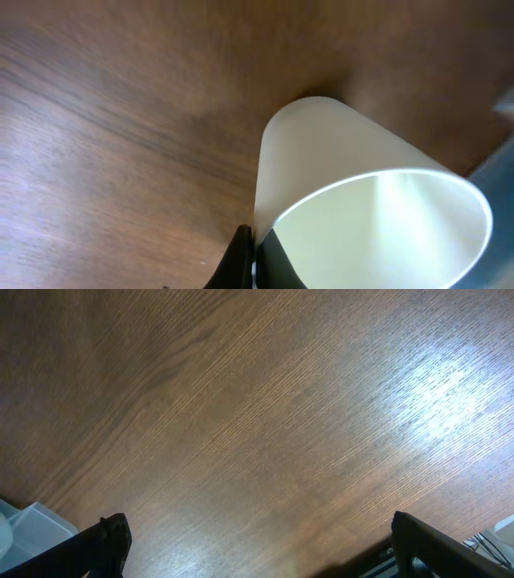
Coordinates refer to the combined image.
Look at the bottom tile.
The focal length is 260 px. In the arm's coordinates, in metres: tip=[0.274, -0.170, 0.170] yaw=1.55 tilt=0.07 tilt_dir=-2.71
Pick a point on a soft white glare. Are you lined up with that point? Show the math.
Soft white glare: at (449, 401)
Spot straight below the gripper: (261, 403)
Error right in the picture ≈ 0.186 m
Error up in the picture ≈ 0.006 m
Picture right, in the arm's axes = (cos(yaw), sin(yaw)) = (cos(1.55), sin(1.55)) = (0.021, 1.000)
Picture up, in the arm's axes = (-sin(yaw), cos(yaw)) = (-1.000, 0.021)
Move = error right · picture right + error up · picture up = 0.186 · (0.021, 1.000) + 0.006 · (-1.000, 0.021) = (-0.002, 0.186) m
Goal = tip + move = (0.274, -0.170) + (-0.002, 0.186) = (0.272, 0.016) m
Length of the move = √((-0.002)² + 0.186²) = 0.186 m
Lined up (within 0.02 m)? 0.186 ≥ 0.02, so no
